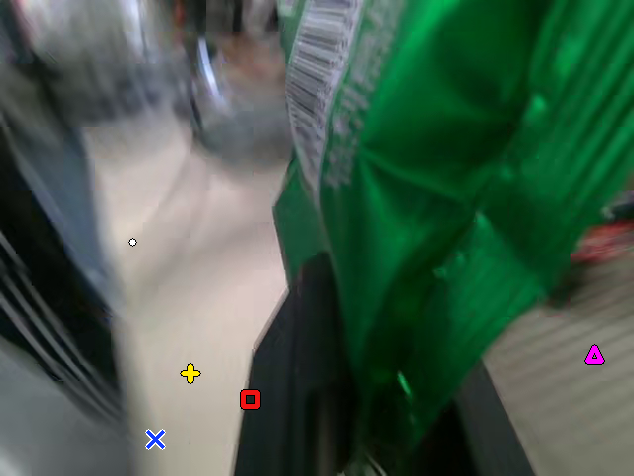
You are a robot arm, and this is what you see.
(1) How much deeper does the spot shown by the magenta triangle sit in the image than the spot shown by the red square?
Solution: 0.234 metres
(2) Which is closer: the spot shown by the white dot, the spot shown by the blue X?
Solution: the spot shown by the blue X
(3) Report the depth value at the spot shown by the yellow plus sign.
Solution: 0.295 metres
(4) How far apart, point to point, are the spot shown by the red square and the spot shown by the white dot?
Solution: 0.380 metres
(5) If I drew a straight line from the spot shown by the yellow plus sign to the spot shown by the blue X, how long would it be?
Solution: 0.050 metres
